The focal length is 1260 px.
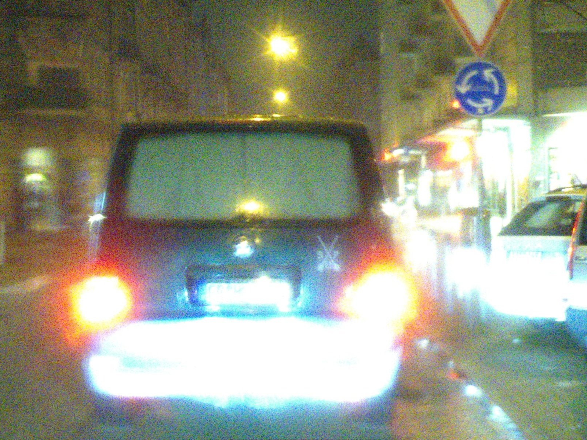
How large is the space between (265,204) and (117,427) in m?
1.48

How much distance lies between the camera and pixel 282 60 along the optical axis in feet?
22.8

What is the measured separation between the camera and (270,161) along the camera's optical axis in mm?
7093

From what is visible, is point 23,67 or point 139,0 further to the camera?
point 139,0

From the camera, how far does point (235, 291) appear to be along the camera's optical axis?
6.98 m

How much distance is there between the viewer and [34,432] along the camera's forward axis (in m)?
8.02

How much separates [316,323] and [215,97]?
1352 mm

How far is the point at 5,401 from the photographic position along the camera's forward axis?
927cm

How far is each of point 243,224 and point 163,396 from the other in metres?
1.03

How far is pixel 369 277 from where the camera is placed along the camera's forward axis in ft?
22.9

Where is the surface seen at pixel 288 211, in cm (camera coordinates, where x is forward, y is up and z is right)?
(704, 5, -3)

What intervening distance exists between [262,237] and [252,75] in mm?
889

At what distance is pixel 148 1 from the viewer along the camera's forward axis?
6325cm

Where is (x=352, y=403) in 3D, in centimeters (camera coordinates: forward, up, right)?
(689, -100, 32)

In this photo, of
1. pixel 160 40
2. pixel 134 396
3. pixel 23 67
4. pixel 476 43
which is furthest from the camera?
pixel 160 40

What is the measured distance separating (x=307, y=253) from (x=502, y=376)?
12.8 feet

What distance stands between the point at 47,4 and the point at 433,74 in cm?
3586

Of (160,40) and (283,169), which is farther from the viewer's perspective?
(160,40)

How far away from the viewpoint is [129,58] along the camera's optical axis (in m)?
61.2

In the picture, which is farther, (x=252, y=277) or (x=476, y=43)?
(x=476, y=43)

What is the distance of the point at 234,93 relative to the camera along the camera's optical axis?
274 inches

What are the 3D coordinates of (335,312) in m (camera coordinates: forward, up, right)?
(6.92, -0.51, 0.23)

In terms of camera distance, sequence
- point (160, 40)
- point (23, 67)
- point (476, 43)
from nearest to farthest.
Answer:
1. point (476, 43)
2. point (23, 67)
3. point (160, 40)
